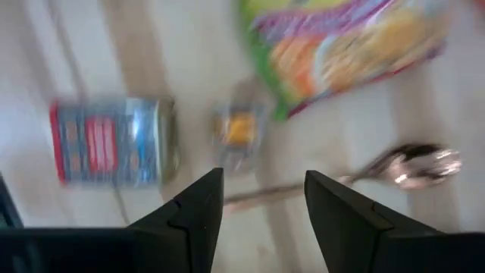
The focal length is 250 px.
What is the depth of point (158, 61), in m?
0.215
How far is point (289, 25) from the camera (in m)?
0.178
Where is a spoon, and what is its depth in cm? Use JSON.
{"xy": [417, 166], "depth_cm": 21.1}
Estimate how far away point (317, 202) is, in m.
0.091
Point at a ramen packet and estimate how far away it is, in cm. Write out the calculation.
Location: (332, 45)
Endpoints: (255, 59), (428, 59)
Span in the image = 428 − 255 = 173 px
Real span ≈ 12.7 cm
Depth = focal length × real span ÷ span in the image = 250 × 12.7 ÷ 173 = 18.4 cm
